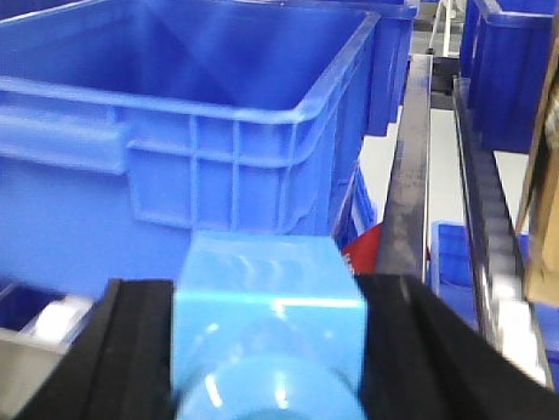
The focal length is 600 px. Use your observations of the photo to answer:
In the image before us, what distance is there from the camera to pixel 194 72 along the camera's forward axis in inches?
30.30

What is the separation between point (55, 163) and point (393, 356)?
0.310 metres

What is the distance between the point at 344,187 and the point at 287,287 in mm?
530

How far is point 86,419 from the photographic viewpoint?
7.6 cm

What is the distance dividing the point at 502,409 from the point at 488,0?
79.5 centimetres

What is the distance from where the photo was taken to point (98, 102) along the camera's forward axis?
346mm

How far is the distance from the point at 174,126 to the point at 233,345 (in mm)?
266

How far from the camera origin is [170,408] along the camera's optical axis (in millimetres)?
90

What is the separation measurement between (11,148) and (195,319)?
0.316 metres

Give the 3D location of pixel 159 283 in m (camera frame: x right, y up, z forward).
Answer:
(-0.021, -0.013, 0.108)

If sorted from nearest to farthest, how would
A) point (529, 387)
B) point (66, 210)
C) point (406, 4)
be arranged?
point (529, 387) → point (66, 210) → point (406, 4)

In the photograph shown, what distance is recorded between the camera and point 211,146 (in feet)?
1.140

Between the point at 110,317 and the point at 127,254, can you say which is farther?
the point at 127,254

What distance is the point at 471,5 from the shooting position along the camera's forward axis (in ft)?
3.072

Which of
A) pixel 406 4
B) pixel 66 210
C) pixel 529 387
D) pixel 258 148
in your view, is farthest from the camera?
pixel 406 4

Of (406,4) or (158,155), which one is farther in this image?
(406,4)

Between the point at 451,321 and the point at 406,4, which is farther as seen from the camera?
the point at 406,4

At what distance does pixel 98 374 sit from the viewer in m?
0.084

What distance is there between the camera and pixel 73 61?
63.1 centimetres

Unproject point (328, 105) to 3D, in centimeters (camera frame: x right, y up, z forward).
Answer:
(3.2, 6.9, 40.0)

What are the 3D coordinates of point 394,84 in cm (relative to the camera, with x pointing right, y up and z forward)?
(14.2, 15.6, 75.2)

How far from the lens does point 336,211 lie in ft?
1.897
